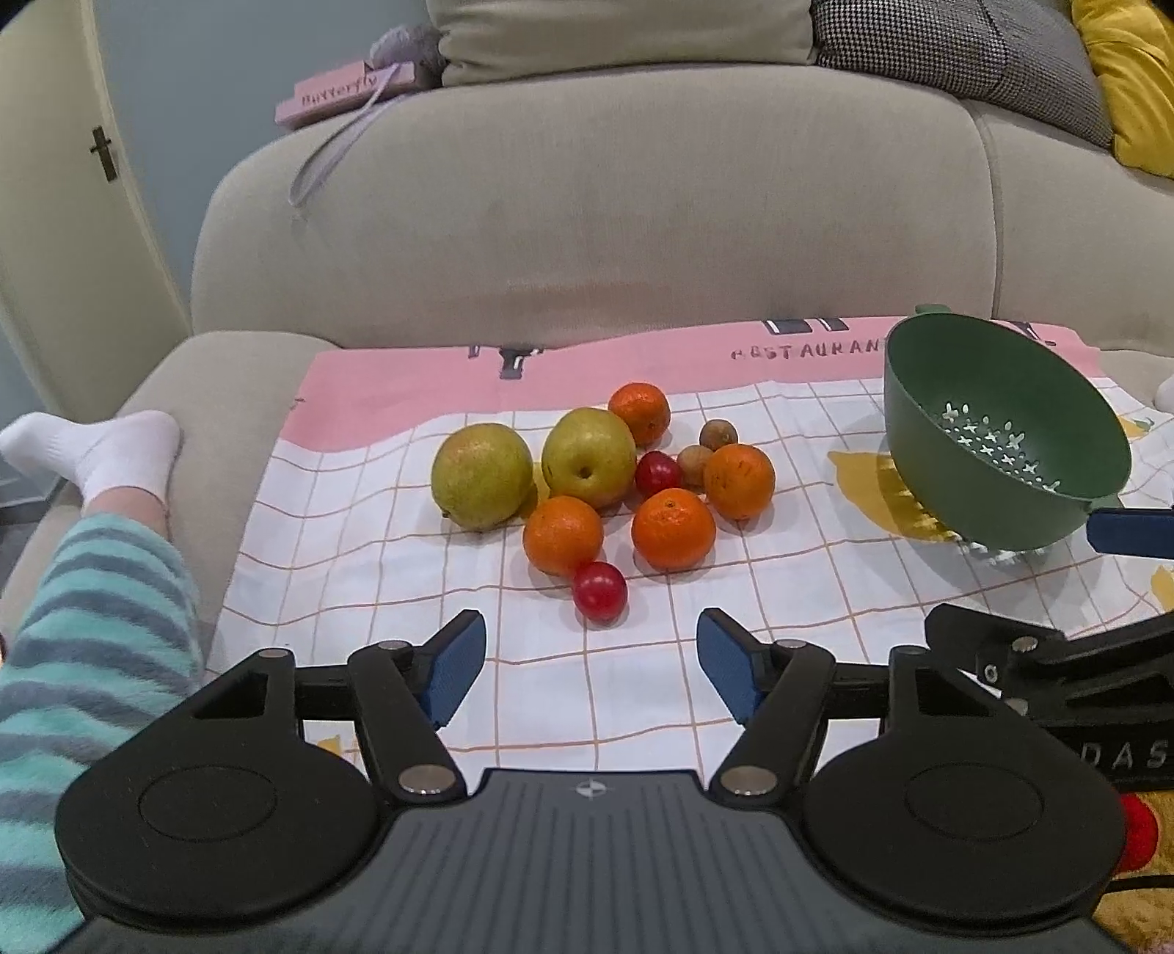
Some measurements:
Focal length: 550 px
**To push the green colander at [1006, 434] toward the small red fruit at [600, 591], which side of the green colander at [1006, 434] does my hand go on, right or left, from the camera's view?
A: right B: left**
A

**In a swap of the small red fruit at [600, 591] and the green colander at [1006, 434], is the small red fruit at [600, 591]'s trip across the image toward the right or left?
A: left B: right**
B

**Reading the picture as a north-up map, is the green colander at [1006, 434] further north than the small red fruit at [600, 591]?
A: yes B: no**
A

